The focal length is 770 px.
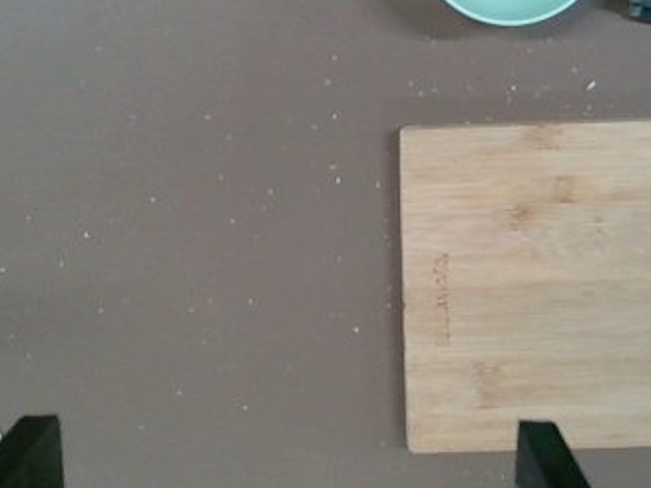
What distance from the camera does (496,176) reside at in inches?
20.35

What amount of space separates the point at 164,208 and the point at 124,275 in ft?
0.194

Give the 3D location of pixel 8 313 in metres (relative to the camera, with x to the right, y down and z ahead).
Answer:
(-0.231, 0.050, 0.578)

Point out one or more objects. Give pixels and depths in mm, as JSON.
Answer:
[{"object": "cutting board", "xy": [580, 275], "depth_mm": 534}]

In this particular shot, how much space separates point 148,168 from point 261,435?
216mm

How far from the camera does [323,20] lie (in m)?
0.508

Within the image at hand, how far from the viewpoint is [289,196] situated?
1.782ft

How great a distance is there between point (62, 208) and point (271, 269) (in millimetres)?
155

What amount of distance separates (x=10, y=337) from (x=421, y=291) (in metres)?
0.303

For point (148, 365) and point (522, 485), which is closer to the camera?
point (522, 485)

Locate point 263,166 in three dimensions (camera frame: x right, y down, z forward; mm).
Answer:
(-43, -55, 538)

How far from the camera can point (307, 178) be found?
0.539 metres

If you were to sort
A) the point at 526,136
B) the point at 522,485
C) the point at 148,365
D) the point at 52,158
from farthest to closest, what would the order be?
the point at 148,365 > the point at 52,158 > the point at 526,136 > the point at 522,485

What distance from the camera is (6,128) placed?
53.8 centimetres

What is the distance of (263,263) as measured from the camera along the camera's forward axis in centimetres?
55.8

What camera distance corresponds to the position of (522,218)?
52.4 centimetres

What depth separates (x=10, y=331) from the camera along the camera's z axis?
0.582 meters

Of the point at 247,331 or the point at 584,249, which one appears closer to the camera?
the point at 584,249
